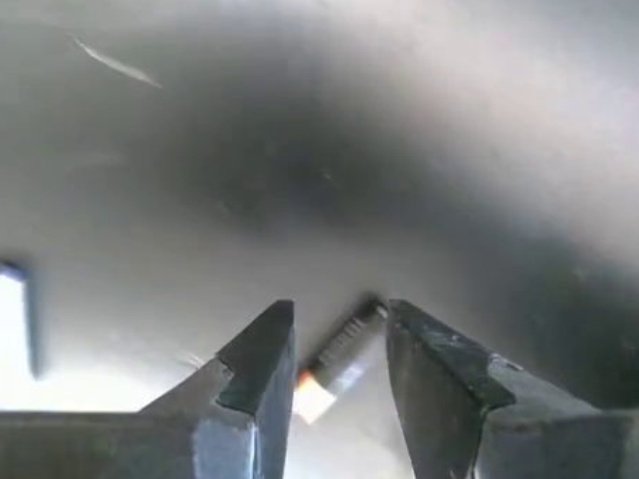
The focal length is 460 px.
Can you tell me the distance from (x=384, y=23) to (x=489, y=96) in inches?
1.33

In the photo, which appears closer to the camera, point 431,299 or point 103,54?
point 103,54

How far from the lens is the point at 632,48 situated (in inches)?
4.78

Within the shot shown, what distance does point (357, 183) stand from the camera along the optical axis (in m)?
0.128

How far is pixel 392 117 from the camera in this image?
123mm

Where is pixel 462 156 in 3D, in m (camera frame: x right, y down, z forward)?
(0.039, -0.023, 0.128)

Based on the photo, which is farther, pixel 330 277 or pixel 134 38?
pixel 330 277

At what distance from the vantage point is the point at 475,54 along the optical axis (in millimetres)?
119

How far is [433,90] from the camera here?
0.397 feet

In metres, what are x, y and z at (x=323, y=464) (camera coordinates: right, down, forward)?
(0.001, 0.081, 0.163)

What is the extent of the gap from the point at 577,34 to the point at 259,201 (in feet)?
0.303

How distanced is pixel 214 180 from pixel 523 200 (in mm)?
88

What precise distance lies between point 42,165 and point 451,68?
0.366ft

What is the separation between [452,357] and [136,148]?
0.094 m

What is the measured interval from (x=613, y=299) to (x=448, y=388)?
0.354 ft

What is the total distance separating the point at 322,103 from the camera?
0.393 feet

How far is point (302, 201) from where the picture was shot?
12.8 centimetres

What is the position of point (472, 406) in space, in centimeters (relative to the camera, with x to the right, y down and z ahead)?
(2.0, 2.2, 6.1)

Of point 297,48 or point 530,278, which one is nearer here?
point 297,48

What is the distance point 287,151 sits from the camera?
123 millimetres

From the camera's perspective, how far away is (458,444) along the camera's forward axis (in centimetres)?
6.6
